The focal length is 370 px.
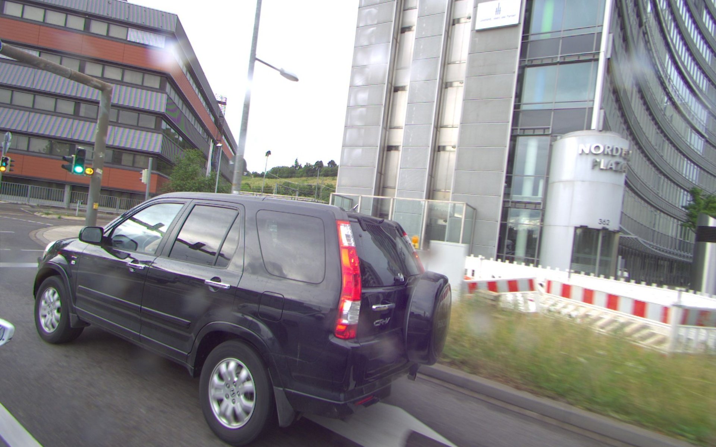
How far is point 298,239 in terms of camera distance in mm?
4215

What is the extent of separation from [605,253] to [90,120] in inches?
1719

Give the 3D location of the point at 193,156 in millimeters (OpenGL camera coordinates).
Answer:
(-17045, 7617, -37701)

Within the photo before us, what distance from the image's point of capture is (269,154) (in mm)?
45023

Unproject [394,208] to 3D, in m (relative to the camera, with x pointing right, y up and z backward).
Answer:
(1.92, 1.32, -20.09)

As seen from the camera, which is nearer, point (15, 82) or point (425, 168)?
point (425, 168)

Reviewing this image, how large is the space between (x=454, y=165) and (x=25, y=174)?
39446 mm

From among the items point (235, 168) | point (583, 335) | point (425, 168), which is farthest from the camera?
point (425, 168)

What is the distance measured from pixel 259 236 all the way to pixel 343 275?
4.66 feet

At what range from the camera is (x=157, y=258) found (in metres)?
3.30

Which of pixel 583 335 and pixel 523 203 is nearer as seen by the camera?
pixel 583 335

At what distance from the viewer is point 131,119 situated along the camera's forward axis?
41126 millimetres

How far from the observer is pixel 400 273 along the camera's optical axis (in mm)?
2453

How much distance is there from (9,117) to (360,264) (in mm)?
46931

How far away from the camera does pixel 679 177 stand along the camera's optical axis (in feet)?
129

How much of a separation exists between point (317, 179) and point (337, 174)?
29.9m

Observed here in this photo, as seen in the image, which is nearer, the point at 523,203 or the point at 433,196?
the point at 523,203

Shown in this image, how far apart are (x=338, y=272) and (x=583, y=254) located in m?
18.4

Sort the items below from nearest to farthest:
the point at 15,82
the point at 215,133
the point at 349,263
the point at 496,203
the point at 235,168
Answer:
the point at 349,263, the point at 235,168, the point at 496,203, the point at 15,82, the point at 215,133

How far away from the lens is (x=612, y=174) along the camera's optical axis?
51.6ft

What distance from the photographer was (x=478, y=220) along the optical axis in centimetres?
1806

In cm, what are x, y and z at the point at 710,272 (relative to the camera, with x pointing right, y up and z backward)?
(1804, -195, -1891)

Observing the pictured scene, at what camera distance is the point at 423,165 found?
64.1 ft
